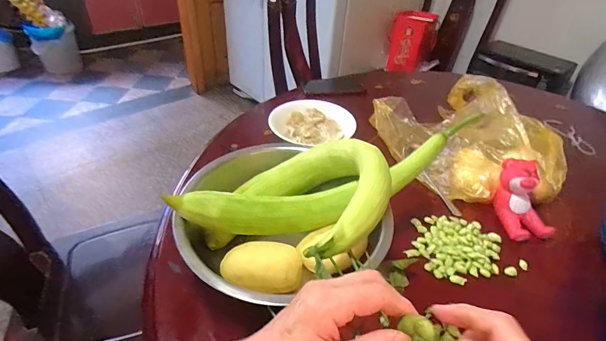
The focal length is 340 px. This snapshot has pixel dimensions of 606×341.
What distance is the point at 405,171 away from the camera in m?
0.476

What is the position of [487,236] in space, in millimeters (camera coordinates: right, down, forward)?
(286, 102, 533)

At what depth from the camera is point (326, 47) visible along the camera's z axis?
217.4cm

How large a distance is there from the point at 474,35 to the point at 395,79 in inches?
40.45

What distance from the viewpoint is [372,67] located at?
1.844 metres

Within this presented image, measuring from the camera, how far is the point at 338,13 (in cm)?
157.2

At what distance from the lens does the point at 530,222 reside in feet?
1.794

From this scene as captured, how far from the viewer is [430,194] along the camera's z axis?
0.609 m

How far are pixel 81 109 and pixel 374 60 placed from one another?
6.221 feet

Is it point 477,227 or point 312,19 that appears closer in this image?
point 477,227

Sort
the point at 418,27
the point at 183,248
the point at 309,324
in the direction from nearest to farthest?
the point at 309,324 < the point at 183,248 < the point at 418,27

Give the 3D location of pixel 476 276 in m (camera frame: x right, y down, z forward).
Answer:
(0.242, 0.148, 0.481)

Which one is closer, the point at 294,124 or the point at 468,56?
the point at 294,124

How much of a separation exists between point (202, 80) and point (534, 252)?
2.478 m

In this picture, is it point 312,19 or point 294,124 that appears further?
point 312,19

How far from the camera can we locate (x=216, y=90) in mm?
2734

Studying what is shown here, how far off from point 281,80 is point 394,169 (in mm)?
625

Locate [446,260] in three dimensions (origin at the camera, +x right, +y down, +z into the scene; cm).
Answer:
(20.7, 13.0, 49.8)

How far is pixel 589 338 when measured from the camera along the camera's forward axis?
0.419 metres

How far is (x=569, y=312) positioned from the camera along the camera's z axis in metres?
0.445

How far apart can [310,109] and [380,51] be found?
1.251m

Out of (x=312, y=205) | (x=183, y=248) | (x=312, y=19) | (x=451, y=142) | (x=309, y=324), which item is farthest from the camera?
(x=312, y=19)

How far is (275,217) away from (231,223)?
0.058 meters
